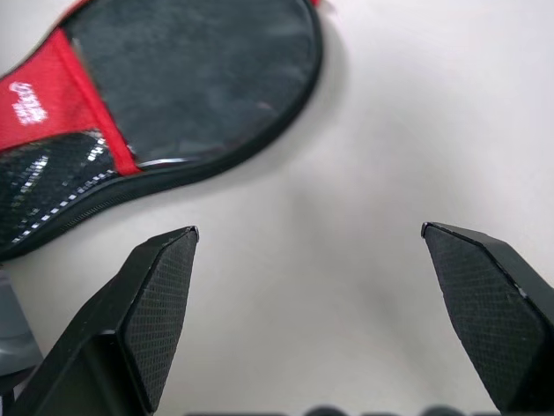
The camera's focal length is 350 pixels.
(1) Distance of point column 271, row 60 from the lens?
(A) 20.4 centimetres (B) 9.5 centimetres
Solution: (A) 20.4 centimetres
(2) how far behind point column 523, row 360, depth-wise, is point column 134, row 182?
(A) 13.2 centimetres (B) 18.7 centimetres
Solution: (A) 13.2 centimetres
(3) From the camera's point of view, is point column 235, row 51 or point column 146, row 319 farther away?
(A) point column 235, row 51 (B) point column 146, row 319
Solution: (A) point column 235, row 51
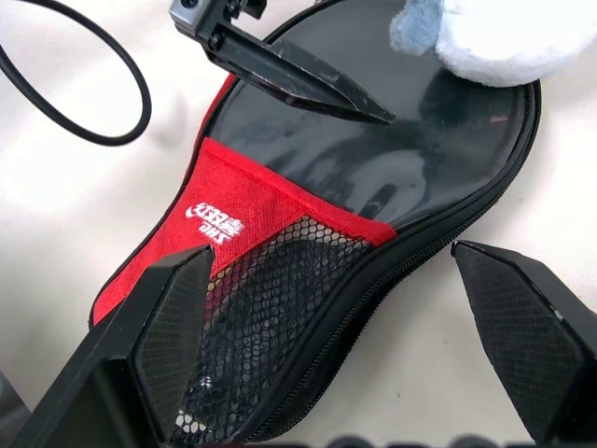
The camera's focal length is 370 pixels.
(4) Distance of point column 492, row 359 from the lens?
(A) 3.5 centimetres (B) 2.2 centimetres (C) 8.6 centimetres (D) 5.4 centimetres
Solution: (C) 8.6 centimetres
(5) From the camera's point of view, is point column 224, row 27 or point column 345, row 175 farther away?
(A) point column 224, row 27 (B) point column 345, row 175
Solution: (B) point column 345, row 175
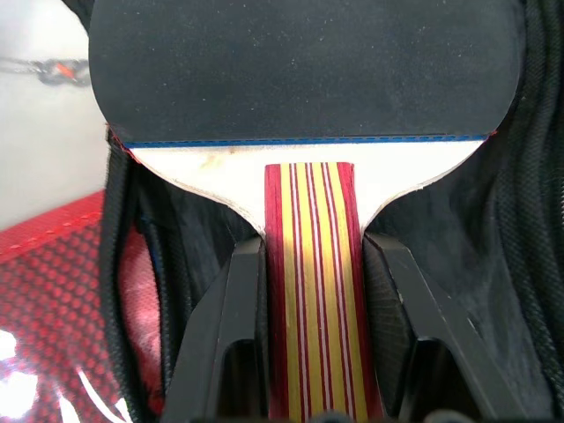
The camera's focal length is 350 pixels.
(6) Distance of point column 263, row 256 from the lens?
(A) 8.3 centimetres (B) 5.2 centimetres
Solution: (A) 8.3 centimetres
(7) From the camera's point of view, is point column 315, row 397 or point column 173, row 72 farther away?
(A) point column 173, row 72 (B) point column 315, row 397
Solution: (A) point column 173, row 72
